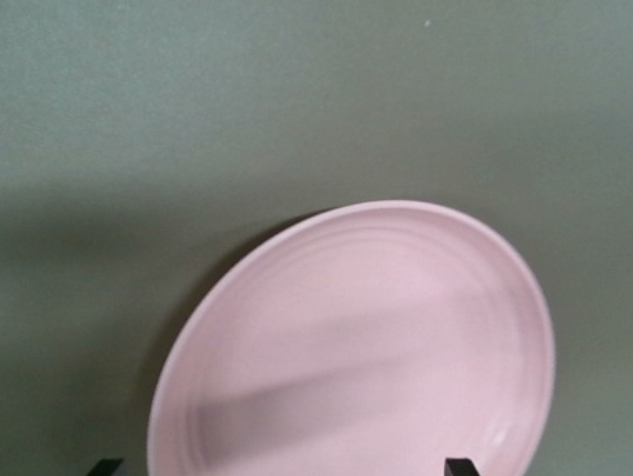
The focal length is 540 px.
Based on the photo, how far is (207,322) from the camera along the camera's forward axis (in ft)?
0.668

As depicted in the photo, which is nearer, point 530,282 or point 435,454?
point 530,282

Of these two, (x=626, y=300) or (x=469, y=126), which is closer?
(x=469, y=126)

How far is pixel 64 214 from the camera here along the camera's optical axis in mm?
195

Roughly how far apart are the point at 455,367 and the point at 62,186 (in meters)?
0.199

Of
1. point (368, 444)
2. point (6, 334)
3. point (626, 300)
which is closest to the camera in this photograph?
point (6, 334)

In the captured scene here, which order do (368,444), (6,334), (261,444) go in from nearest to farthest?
1. (6,334)
2. (261,444)
3. (368,444)

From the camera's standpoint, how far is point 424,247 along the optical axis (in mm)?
245

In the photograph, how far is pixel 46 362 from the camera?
7.93 inches

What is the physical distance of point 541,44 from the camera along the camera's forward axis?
10.18 inches

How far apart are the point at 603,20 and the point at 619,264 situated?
13.3 centimetres

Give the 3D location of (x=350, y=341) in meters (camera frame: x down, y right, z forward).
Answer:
(0.048, 0.016, 0.246)

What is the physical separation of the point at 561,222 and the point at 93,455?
253mm

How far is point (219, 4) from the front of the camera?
7.99 inches

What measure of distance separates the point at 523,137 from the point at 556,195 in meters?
0.039

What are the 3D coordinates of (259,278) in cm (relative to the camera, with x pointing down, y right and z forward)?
(1.7, -2.3, 21.9)

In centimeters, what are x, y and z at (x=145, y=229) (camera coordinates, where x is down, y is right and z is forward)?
(-0.3, -6.6, 20.7)

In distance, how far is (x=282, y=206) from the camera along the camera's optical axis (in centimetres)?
22.6

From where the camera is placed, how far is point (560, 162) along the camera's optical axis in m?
0.276

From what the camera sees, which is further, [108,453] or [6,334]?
[108,453]

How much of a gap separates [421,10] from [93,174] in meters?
0.151

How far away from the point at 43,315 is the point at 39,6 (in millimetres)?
108

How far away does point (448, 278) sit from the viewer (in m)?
0.255
